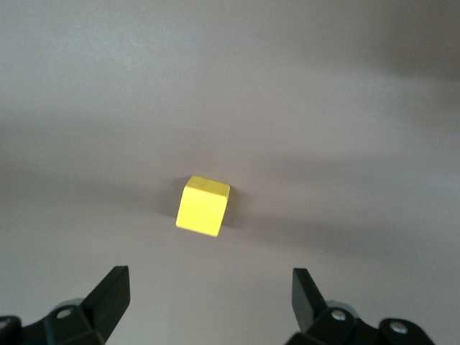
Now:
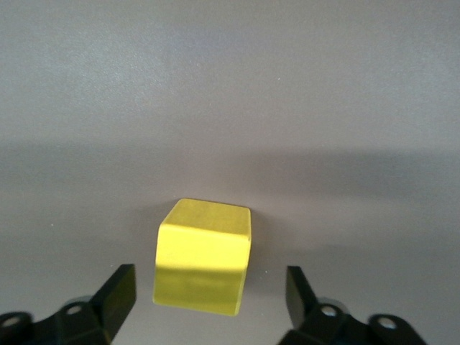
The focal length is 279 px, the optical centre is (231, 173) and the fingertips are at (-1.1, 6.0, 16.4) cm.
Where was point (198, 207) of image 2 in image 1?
[202, 181]
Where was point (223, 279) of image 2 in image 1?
[212, 217]
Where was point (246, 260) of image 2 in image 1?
[224, 209]
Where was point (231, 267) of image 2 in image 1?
[217, 211]
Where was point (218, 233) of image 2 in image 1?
[212, 194]
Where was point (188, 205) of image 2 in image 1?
[197, 180]
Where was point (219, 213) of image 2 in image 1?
[213, 185]
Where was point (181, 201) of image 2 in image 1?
[193, 177]
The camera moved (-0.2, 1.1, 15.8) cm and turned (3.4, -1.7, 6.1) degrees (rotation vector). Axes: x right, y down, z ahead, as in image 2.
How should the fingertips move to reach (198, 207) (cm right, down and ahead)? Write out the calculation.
Match in image 1: (202, 181)
Lens distortion: small
With the camera's turn undone = (202, 181) rotated by (-3.4, 1.7, -6.1) degrees = (212, 200)
Parallax in x = 212 - 198 = 14 px
Pixels from centre = 212 - 231 = -19 px
Depth = (focal length · move right - pixels from centre · move ahead) / parallax = (279 · (-0.2) - (-19) · 15.8) / 14 = (-55.8 - (-300.2)) / 14 = 244.4 / 14 = 17.5 cm
Right of the camera = (x - centre x) · depth / focal length = (198 - 231) · 17.5 / 279 = -2.1 cm
Down from the camera = (y - centre y) · depth / focal length = (207 - 173) · 17.5 / 279 = 2.1 cm
From the fingertips = (right, down, depth) - fingertips = (-2.1, 2.1, 17.5) - (-1.1, 6.0, 16.4) = (-1.0, -3.9, 1.1) cm
Is that point where the fingertips would close? no
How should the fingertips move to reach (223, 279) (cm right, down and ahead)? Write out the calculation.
Match in image 1: (212, 217)
Lens distortion: small
With the camera's turn undone = (212, 217) rotated by (-3.4, 1.7, -6.1) degrees = (226, 235)
Parallax in y = 235 - 279 = -44 px
Pixels from centre = 235 - 173 = 62 px
Depth = (focal length · move down - pixels from centre · move ahead) / parallax = (279 · 1.1 - 62 · 15.8) / (-44) = (306.9 - 979.6) / (-44) = -672.7 / (-44) = 15.3 cm
Right of the camera = (x - centre x) · depth / focal length = (223 - 231) · 15.3 / 279 = -0.4 cm
Down from the camera = (y - centre y) · depth / focal length = (279 - 173) · 15.3 / 279 = 5.8 cm
From the fingertips = (right, down, depth) - fingertips = (-0.4, 5.8, 15.3) - (-1.1, 6.0, 16.4) = (0.7, -0.2, -1.1) cm
Is that point where the fingertips would close? yes
